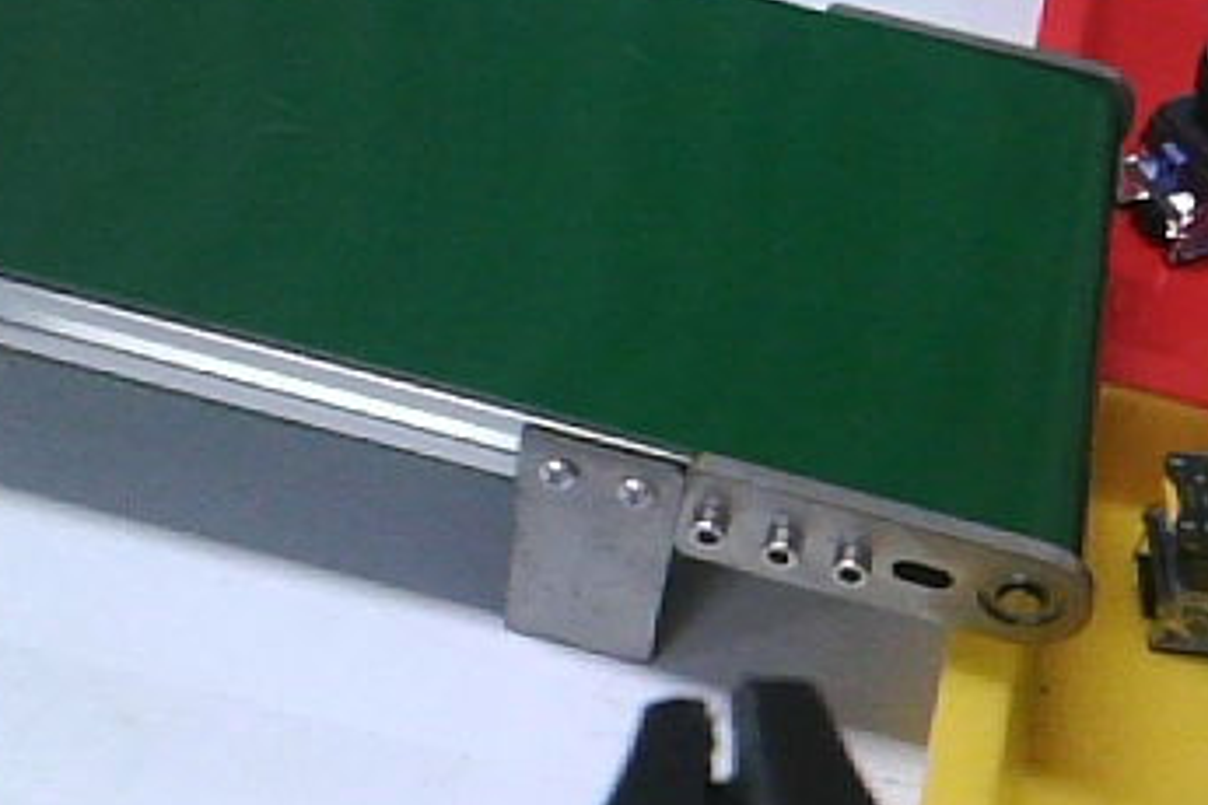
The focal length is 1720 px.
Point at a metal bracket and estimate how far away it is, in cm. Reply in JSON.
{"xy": [596, 502], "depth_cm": 34.1}
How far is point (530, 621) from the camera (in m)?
0.373
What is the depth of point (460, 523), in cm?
39.5
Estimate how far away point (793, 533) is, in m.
0.331
